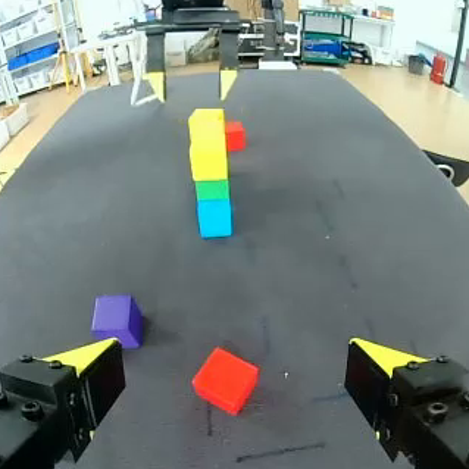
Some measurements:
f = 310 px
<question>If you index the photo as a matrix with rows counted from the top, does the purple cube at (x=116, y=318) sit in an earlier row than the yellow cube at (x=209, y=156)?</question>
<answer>No</answer>
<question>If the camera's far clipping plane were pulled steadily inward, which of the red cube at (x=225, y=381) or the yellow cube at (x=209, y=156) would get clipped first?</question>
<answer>The yellow cube</answer>
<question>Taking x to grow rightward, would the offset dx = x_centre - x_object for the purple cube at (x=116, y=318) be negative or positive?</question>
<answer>Positive</answer>
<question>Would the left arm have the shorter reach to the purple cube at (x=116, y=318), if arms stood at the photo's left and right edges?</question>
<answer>Yes</answer>
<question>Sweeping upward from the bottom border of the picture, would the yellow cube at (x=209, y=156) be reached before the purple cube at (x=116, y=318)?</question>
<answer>No</answer>
